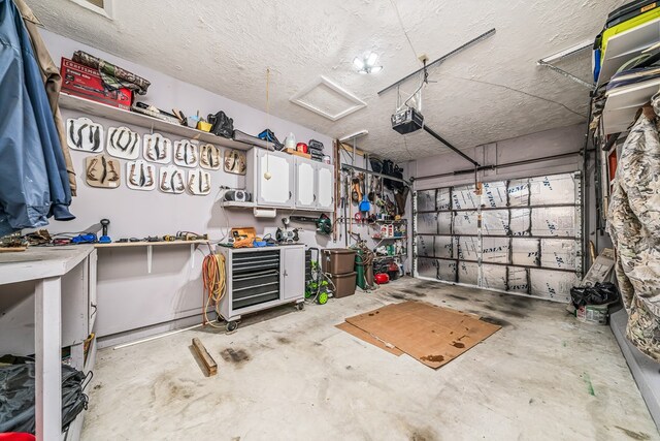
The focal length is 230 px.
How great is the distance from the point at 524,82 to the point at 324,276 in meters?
3.98

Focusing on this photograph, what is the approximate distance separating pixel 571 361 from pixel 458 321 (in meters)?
1.10

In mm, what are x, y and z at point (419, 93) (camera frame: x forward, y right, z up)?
(2852, 1093, 1554)

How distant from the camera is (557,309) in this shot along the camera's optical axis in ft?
12.4

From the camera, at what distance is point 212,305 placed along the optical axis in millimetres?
3232

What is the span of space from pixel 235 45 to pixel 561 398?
420 centimetres

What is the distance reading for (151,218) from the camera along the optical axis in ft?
9.04

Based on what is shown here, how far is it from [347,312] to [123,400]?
2.55 meters

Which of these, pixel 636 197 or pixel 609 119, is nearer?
pixel 636 197

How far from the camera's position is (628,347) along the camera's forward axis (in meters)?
2.20

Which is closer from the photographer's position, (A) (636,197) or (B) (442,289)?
(A) (636,197)

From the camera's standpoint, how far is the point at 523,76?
280 centimetres

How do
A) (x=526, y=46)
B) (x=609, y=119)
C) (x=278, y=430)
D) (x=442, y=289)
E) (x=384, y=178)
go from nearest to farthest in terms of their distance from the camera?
(x=278, y=430), (x=609, y=119), (x=526, y=46), (x=442, y=289), (x=384, y=178)

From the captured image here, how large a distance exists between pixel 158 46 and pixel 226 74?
26.5 inches

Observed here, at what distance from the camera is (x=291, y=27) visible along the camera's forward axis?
2156 mm

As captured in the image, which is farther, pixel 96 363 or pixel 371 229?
pixel 371 229

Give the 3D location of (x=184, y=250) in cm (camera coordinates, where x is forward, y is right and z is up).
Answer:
(301, -189, -39)

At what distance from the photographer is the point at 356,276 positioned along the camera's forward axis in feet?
15.5

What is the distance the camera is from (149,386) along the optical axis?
6.09ft

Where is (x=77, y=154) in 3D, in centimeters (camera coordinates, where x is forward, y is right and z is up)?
(238, -258, 68)

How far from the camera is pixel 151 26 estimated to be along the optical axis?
2.18 meters

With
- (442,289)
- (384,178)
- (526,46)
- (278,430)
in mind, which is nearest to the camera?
(278,430)

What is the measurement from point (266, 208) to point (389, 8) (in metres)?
2.60
